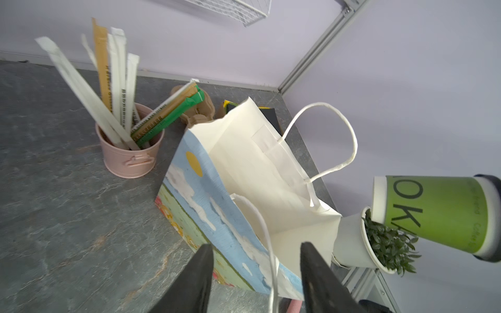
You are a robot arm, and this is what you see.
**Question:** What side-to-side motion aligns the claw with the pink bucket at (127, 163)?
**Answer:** 21.2 centimetres to the left

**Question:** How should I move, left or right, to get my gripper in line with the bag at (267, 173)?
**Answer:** right

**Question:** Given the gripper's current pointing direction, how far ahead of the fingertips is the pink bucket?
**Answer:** 20.3 centimetres

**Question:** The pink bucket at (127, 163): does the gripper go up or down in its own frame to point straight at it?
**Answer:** down

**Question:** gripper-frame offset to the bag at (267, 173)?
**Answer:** 2.4 centimetres to the right, 6.2 centimetres down, 17.4 centimetres forward

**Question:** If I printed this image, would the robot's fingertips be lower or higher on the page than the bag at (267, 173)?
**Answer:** lower

